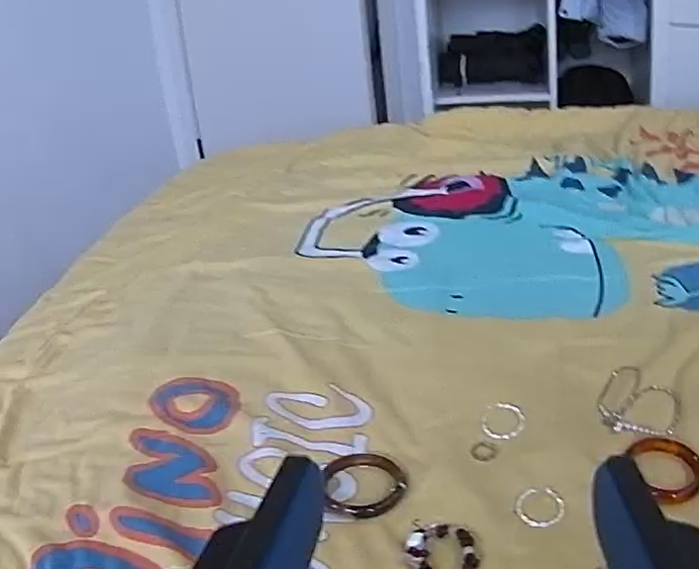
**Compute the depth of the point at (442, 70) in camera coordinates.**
1870 millimeters.

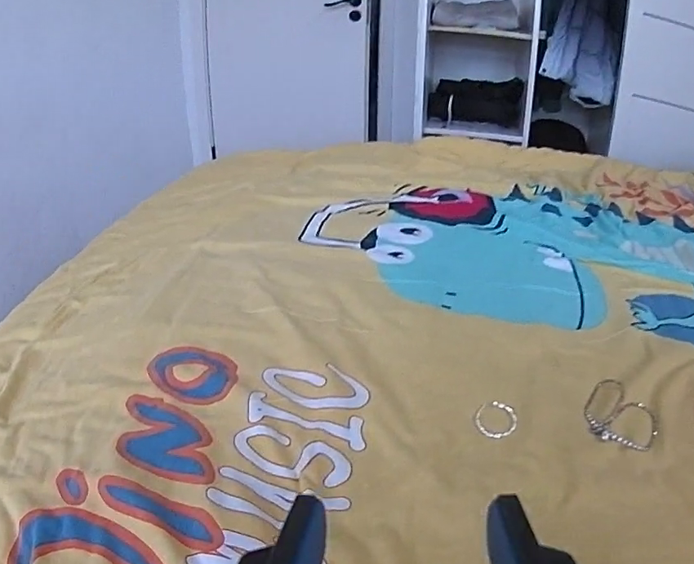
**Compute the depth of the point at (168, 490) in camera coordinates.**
375 millimeters.

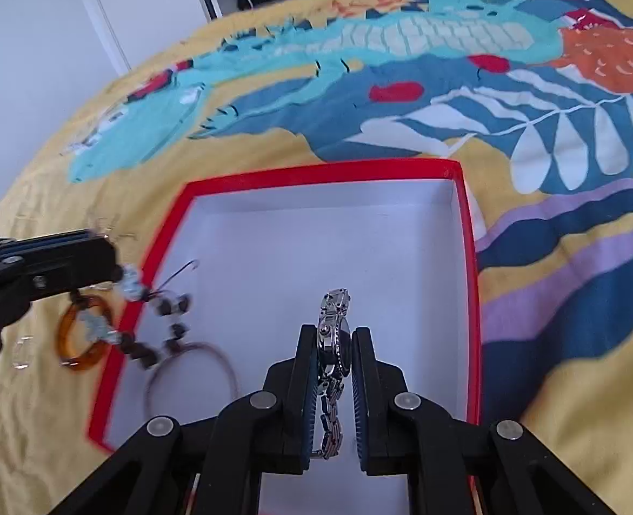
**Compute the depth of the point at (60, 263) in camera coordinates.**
93 millimeters.

